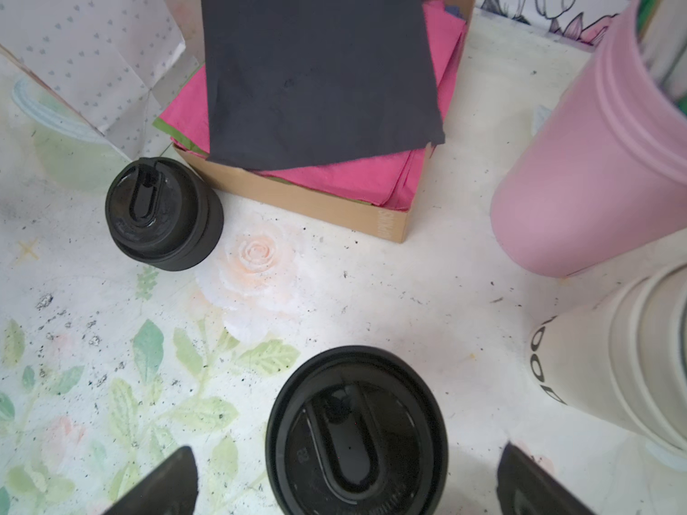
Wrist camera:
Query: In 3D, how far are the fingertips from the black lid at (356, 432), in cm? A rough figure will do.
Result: approx. 4 centimeters
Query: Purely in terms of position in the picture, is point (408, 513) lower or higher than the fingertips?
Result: lower
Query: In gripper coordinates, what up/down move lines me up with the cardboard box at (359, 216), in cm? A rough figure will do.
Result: up: 2 centimeters
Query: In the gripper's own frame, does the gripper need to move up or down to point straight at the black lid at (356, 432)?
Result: down
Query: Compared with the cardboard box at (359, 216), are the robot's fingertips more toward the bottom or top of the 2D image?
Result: bottom
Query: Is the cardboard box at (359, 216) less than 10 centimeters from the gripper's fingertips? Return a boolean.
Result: false
